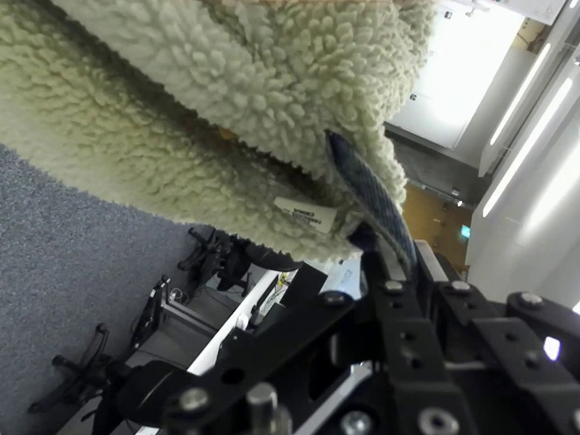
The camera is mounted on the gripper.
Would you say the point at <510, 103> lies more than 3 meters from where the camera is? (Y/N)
Y.
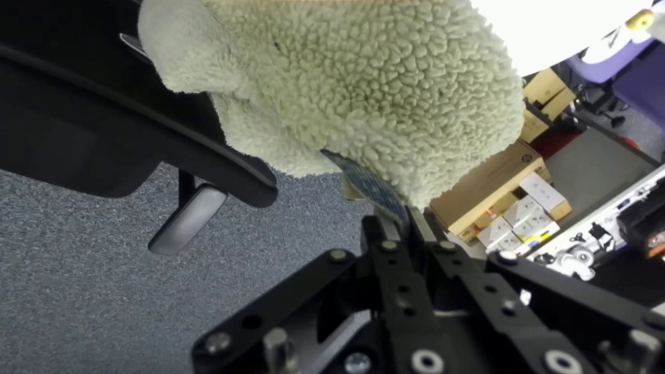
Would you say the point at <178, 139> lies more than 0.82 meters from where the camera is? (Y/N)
N.
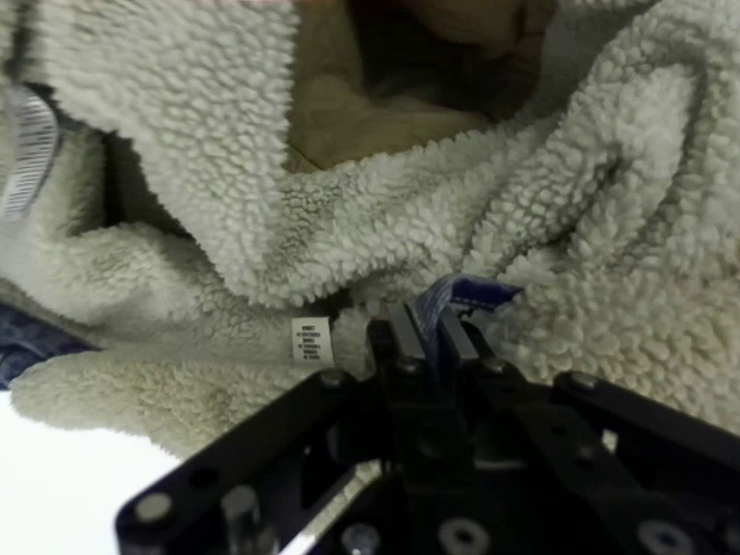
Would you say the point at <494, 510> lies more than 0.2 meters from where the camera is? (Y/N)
N.
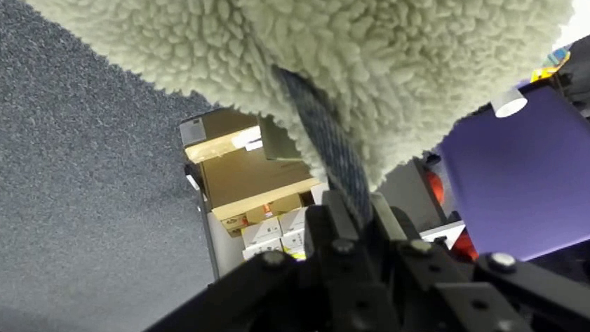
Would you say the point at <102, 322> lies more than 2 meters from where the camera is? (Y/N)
Y.
